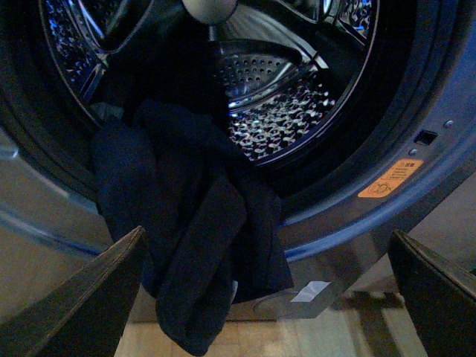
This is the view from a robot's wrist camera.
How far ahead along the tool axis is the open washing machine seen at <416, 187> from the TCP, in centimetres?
19.9 centimetres ahead.

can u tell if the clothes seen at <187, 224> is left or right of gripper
Left!

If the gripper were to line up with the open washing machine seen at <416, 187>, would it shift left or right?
From what I can see, right.

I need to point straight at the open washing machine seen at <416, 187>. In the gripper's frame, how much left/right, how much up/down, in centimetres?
It's 18.7 centimetres right and 9.9 centimetres down.

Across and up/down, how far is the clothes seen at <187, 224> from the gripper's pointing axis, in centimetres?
Shift 5.8 centimetres left and 10.9 centimetres down.

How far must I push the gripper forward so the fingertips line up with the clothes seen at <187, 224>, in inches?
Close to 5.8 inches.

